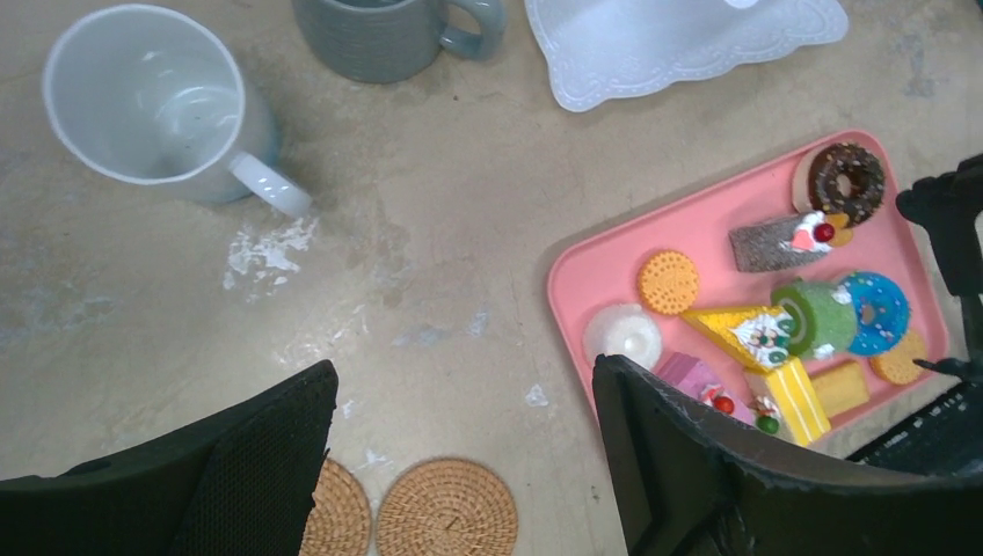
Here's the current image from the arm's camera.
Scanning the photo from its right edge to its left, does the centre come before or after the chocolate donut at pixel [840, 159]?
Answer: after
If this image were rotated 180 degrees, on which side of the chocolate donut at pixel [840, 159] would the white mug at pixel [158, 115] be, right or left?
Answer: right
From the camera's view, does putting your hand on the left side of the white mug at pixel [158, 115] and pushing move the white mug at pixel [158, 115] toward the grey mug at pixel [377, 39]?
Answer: yes
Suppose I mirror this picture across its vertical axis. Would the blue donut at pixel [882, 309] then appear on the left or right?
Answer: left
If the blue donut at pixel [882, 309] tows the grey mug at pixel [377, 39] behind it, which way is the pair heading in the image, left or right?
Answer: right
